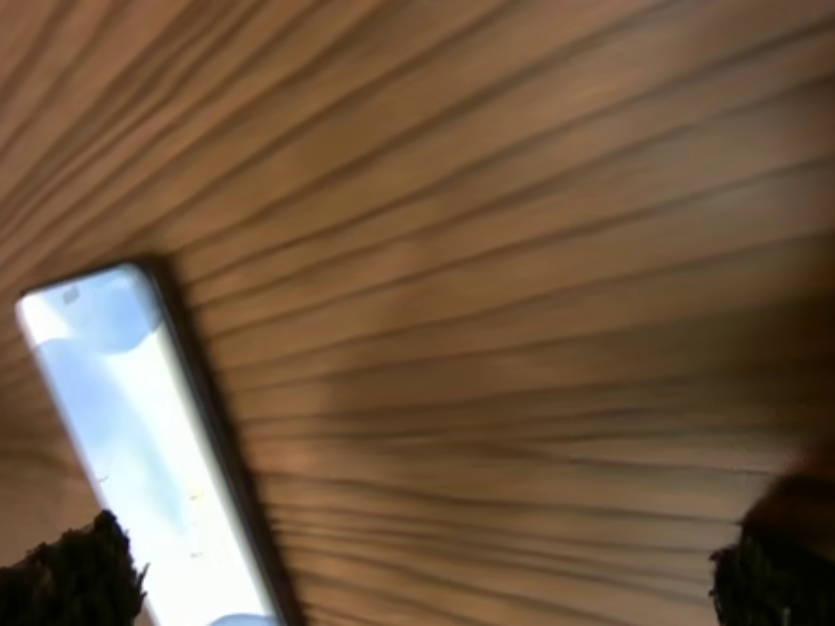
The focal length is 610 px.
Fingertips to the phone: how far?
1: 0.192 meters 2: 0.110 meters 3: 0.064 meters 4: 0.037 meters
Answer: 2
